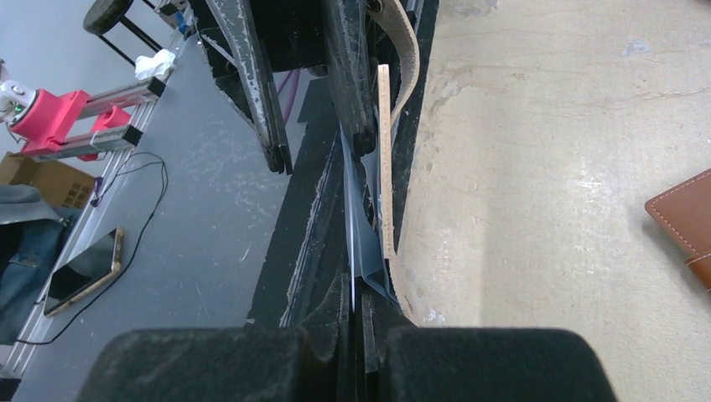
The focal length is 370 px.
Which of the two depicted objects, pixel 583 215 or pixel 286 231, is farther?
pixel 286 231

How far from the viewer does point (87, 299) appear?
511mm

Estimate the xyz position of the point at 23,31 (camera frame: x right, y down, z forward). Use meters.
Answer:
(-1.833, -0.947, 1.957)

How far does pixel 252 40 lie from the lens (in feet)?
0.380

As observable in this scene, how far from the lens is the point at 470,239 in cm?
29.1

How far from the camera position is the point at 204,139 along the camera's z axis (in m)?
0.544

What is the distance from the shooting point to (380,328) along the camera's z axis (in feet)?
0.277

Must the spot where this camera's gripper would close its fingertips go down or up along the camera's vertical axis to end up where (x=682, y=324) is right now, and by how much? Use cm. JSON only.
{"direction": "down", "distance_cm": 4.3}

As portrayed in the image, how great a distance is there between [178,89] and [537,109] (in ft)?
2.038

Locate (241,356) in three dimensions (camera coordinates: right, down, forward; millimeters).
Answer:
(-11, 13, 32)

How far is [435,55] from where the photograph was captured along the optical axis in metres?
0.393

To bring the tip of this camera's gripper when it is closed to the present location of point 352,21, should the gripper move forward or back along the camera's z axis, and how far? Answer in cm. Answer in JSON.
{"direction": "back", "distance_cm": 2.9}

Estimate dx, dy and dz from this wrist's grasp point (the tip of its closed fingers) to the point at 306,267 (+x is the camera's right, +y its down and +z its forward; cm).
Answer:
(-5.2, 3.4, 20.5)

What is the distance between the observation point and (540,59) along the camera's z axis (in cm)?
32.7

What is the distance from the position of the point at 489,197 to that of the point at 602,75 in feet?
0.441

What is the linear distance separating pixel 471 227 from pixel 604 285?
98 millimetres

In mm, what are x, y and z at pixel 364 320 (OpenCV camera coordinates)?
(1, 29, 92)

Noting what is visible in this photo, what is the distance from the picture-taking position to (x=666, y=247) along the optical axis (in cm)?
22.7

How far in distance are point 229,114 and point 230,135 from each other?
0.045 meters

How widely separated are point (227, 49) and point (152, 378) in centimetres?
15.0

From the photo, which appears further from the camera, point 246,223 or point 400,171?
point 246,223

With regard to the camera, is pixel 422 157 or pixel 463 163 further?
pixel 422 157

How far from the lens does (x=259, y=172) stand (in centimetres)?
44.6

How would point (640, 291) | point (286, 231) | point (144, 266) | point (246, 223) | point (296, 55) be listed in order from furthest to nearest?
point (144, 266) > point (246, 223) > point (286, 231) > point (640, 291) > point (296, 55)

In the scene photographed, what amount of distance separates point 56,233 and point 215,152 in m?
0.647

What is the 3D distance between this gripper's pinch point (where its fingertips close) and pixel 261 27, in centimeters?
11.7

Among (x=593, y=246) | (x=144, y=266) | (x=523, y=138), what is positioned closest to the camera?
(x=593, y=246)
